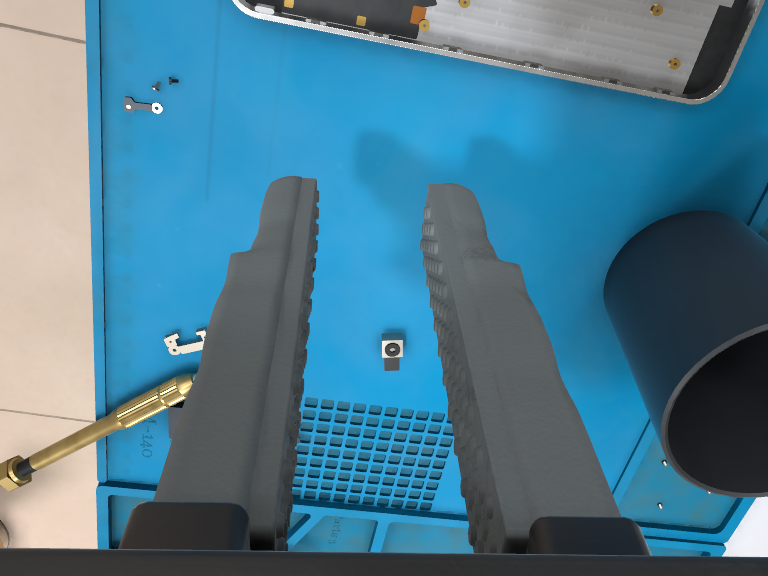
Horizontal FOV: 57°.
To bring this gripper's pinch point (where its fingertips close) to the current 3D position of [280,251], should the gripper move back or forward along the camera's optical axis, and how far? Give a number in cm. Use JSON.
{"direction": "back", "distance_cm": 3.9}

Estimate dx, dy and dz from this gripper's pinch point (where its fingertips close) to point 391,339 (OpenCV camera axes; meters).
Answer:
(0.006, 0.038, 0.103)

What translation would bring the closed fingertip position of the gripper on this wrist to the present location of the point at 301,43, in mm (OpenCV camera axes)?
(-22, -57, 49)

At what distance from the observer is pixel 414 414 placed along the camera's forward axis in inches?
11.65

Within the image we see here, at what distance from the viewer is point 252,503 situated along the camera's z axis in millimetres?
80

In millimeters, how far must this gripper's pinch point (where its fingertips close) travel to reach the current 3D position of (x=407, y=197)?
79

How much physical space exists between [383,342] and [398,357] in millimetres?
13

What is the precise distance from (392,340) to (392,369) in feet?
0.059

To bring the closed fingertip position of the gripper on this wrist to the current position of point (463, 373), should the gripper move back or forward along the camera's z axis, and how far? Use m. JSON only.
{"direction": "back", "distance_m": 0.061}

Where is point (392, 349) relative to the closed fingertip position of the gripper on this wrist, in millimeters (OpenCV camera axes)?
(6, 42, 104)

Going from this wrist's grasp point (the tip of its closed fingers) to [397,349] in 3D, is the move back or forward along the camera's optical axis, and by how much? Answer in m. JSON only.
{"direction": "forward", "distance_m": 0.103}

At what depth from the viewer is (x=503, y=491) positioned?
84mm

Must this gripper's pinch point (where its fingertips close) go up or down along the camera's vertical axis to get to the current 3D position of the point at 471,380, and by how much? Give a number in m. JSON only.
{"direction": "down", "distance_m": 0.031}

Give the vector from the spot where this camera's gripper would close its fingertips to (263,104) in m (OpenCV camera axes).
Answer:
(-0.036, -0.041, 0.058)

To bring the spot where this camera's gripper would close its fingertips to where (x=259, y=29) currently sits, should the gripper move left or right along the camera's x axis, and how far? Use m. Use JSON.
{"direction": "left", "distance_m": 0.035}

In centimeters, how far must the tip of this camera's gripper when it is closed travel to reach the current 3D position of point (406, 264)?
9.2

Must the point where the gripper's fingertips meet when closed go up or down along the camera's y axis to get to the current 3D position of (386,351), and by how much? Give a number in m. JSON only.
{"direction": "down", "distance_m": 0.042}

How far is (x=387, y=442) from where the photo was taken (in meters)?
0.304

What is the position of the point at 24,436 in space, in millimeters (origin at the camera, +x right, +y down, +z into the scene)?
(-584, 241, 1139)
